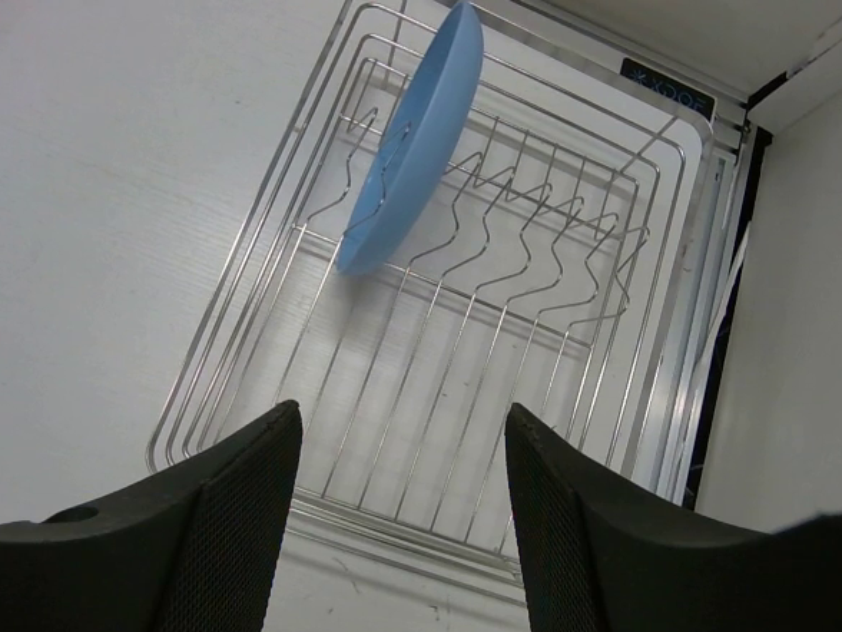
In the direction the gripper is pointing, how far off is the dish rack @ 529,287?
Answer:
11.4 inches.
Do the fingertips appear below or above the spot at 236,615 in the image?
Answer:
Above.
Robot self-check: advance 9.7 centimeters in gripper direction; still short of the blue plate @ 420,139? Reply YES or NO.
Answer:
YES.
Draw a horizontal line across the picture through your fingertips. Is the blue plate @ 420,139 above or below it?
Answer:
Above.
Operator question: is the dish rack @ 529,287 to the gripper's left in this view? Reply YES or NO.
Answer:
NO.
